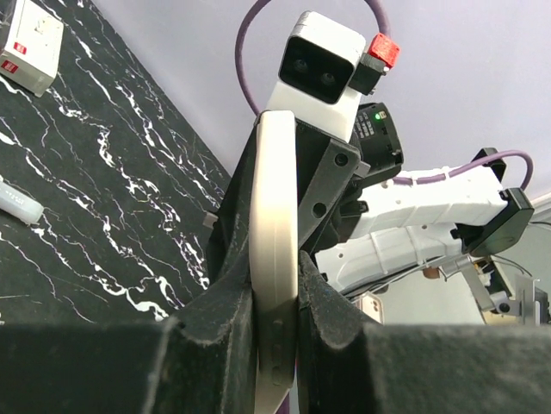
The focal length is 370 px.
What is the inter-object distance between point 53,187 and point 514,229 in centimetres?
52.9

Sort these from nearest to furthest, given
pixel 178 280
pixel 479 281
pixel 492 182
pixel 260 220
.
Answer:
pixel 260 220 < pixel 492 182 < pixel 178 280 < pixel 479 281

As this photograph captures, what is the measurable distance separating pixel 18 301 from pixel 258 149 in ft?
1.07

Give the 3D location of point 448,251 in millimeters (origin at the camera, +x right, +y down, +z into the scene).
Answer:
(227, 58, 483)

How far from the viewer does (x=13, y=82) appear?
42.6 cm

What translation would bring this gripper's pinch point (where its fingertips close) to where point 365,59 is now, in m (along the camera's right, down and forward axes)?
(0.051, -0.102, 0.059)

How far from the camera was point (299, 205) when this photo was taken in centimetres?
21.7

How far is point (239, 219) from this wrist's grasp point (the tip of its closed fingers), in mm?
64

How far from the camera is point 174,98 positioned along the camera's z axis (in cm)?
72.1

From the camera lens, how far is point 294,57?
0.711ft

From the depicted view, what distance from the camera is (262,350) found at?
0.321ft

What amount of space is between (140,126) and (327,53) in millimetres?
452

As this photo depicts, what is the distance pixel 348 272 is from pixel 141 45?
1.802 ft

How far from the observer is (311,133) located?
0.23m

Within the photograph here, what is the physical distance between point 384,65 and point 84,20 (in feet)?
1.87

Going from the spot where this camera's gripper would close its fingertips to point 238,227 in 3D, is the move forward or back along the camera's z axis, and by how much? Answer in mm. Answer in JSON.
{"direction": "forward", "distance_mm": 57}

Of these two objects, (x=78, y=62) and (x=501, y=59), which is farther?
(x=501, y=59)

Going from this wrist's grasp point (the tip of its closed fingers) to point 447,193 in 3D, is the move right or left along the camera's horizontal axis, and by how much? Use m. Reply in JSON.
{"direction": "right", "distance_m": 0.187}

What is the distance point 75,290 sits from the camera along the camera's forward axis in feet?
1.23

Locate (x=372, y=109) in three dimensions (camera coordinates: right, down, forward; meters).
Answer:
(0.079, -0.080, 0.303)

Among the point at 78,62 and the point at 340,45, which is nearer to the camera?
the point at 340,45

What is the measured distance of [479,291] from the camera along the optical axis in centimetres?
87.0

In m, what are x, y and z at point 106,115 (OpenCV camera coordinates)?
(-0.241, -0.131, 0.533)

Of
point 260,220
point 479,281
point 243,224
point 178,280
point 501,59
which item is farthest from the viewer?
point 479,281

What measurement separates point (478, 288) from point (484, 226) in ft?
1.68

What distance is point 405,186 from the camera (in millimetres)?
396
